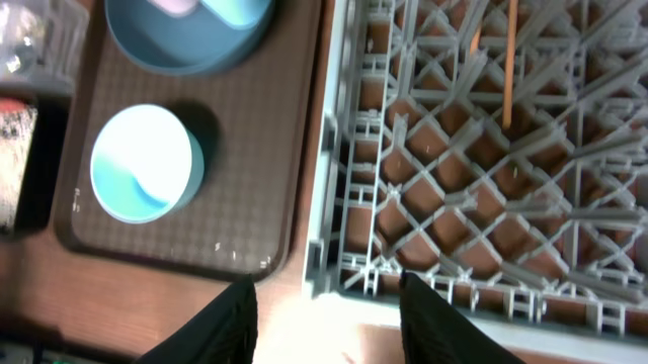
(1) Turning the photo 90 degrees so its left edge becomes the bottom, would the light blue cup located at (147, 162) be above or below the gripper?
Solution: Below
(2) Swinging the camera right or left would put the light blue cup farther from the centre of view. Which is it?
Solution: Right
